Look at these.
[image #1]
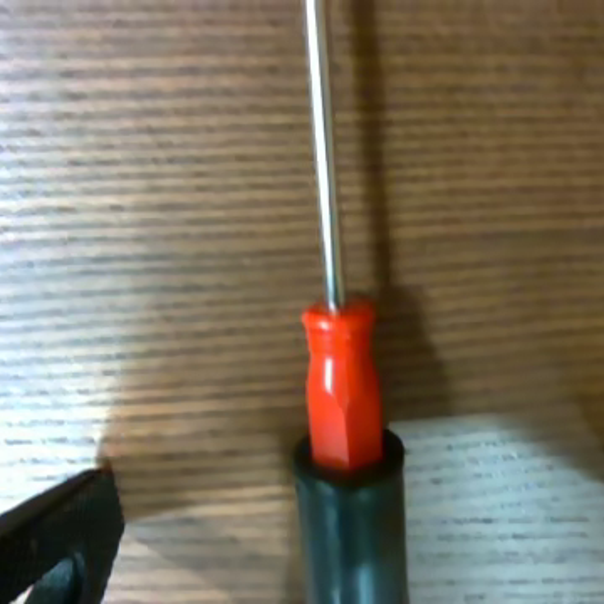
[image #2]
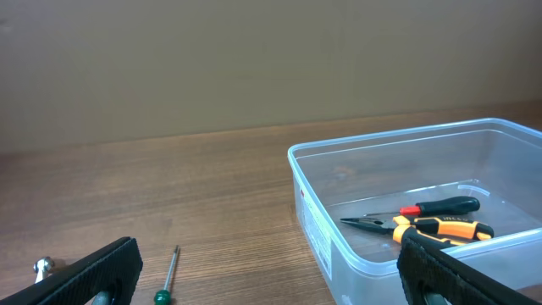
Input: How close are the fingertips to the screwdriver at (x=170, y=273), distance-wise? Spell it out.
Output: twenty-four centimetres
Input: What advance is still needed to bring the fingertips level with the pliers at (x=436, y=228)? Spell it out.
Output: seventeen centimetres
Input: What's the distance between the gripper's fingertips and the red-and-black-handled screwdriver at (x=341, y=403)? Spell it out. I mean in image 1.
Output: three centimetres
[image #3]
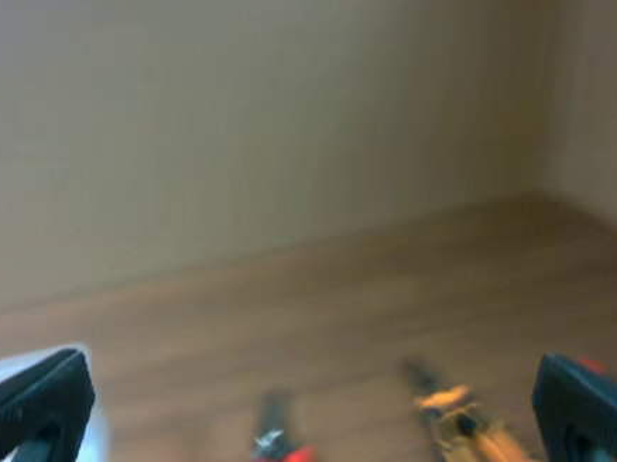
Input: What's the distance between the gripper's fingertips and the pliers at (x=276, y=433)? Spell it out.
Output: thirty-four centimetres
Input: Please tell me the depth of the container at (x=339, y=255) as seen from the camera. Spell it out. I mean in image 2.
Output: twenty-one centimetres
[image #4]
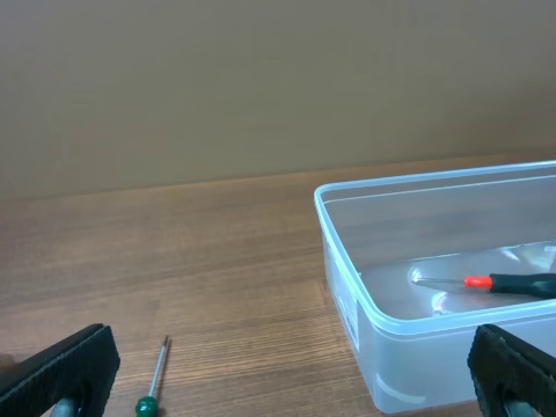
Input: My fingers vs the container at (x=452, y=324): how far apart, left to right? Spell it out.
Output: right by eight centimetres
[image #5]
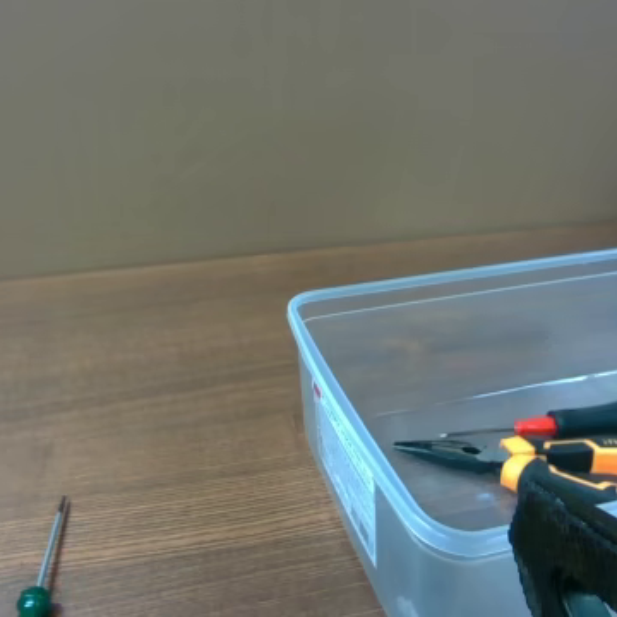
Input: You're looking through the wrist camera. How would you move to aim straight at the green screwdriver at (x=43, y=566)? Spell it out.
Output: left by eleven centimetres and down by seventeen centimetres
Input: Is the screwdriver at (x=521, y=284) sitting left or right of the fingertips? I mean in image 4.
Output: right
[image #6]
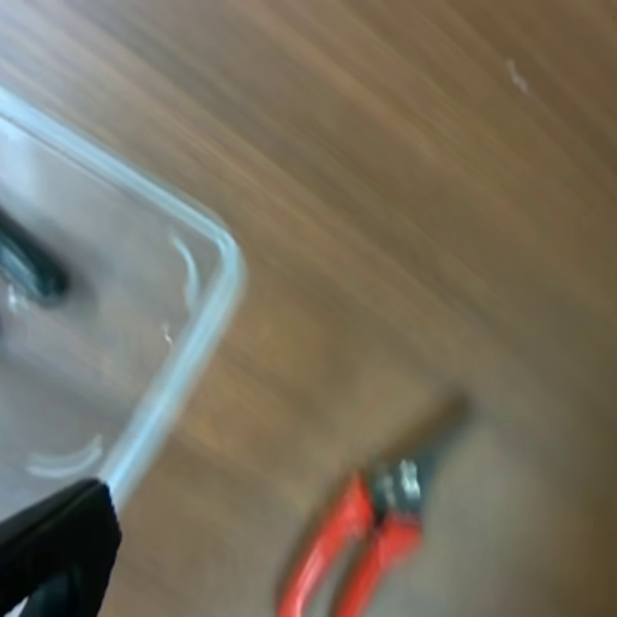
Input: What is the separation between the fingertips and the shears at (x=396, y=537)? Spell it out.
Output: twenty-six centimetres
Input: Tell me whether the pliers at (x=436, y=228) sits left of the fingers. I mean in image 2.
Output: no
